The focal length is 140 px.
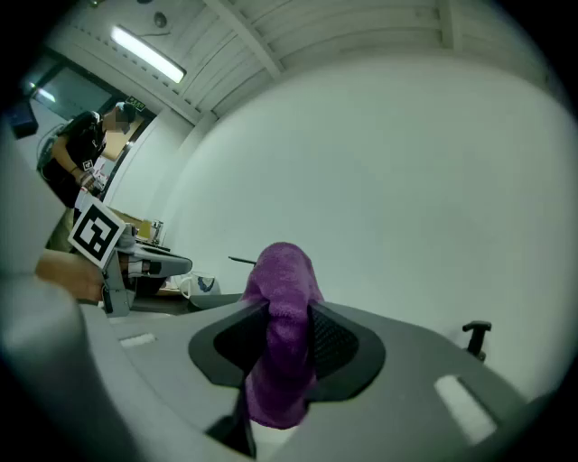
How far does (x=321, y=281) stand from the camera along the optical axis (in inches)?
9.38

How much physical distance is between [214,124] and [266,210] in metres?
2.212

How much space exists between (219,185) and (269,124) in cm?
38.0

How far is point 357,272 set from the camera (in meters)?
0.211

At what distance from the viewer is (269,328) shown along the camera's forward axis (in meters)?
0.092

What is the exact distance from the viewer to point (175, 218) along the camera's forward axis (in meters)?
0.843

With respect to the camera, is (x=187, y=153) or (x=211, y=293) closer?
(x=211, y=293)

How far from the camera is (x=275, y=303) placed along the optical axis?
94 millimetres

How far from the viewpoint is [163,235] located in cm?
92.3

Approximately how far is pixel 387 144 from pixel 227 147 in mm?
876

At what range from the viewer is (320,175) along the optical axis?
1.015ft

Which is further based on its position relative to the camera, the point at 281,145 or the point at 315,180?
the point at 281,145

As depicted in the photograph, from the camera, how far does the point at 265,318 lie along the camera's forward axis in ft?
0.300

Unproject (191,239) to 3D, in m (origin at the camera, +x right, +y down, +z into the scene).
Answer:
(-0.481, 0.043, 0.574)

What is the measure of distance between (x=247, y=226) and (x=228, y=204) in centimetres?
16.9

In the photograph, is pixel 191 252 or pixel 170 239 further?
pixel 170 239

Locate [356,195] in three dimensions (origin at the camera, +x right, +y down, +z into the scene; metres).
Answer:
(0.130, -0.070, 0.250)

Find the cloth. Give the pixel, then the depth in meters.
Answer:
(282, 270), 0.103 meters
